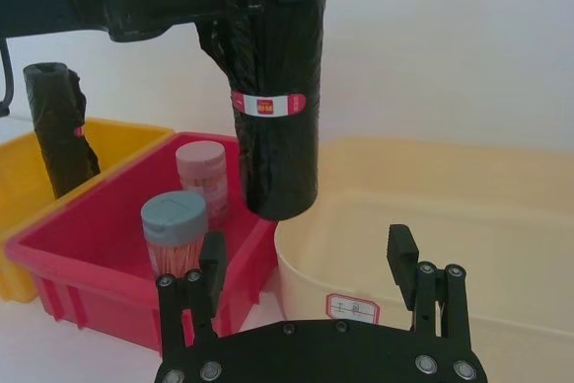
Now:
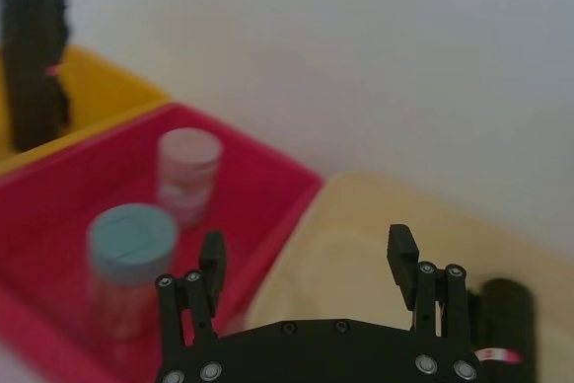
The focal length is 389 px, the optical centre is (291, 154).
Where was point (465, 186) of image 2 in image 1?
[433, 121]
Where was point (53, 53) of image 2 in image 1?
[77, 117]
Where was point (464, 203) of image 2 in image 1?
[438, 137]
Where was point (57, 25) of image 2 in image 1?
[75, 93]
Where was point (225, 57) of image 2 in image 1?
[208, 90]
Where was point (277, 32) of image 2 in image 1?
hidden
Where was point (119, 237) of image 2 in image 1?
[164, 212]
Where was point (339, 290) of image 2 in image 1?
[356, 233]
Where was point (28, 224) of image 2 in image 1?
[91, 244]
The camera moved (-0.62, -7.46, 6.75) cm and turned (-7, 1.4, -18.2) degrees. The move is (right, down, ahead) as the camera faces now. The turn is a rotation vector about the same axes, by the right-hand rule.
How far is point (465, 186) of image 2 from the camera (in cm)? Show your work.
Same point in image 1: (433, 121)
Lens distortion: small
Without the rotation = (433, 121) rotated by (7, -1.4, 18.2) degrees = (435, 119)
Disparity in y = 119 - 186 = -67 px
Pixels from centre = 119 - 154 = -35 px
Depth = (focal length · move down - pixels from centre · move ahead) / disparity = (389 · (-7.46) - (-35) · 6.75) / (-67) = (-2901.94 - (-236.25)) / (-67) = -2665.69 / (-67) = 39.8 cm
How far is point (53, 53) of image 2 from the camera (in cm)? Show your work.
Same point in image 1: (77, 117)
Lens distortion: small
Without the rotation = (77, 117) rotated by (7, -1.4, 18.2) degrees = (89, -2)
Disparity in y = -2 - 53 = -55 px
Pixels from centre = -2 - 154 = -156 px
Depth = (focal length · move down - pixels from centre · move ahead) / disparity = (389 · (-7.46) - (-156) · 6.75) / (-55) = (-2901.94 - (-1053)) / (-55) = -1848.94 / (-55) = 33.6 cm
